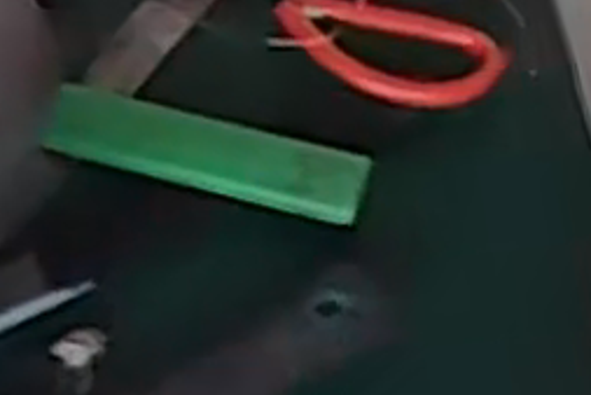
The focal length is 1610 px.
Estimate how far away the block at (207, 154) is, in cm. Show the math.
Opposite edges: (50, 115), (366, 194)
Real size ≈ 11.4 cm
Size in pixels = √((366 - 50)² + (194 - 115)²) = 326 px
Depth = focal length · real size / size in pixels = 1610 · 11.4 / 326 = 56.3 cm
